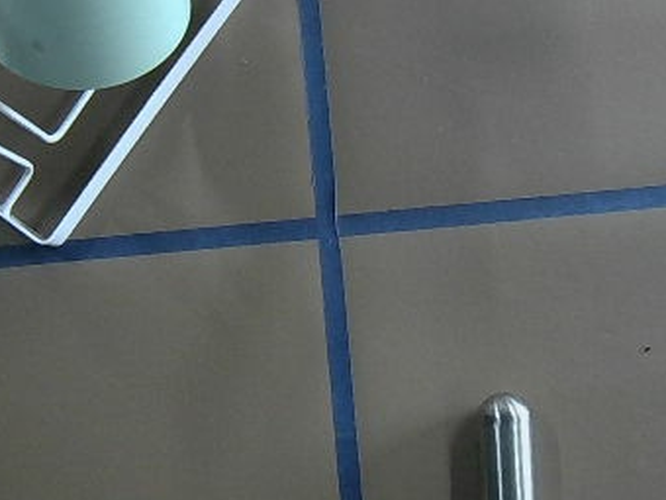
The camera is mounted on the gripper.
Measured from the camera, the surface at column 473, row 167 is 40.5 cm away.
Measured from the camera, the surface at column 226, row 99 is 41.7 cm away.
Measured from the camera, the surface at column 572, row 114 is 40.3 cm away.
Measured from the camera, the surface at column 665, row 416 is 38.8 cm away.
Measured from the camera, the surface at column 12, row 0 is 29.8 cm away.
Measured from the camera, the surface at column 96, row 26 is 30.5 cm away.
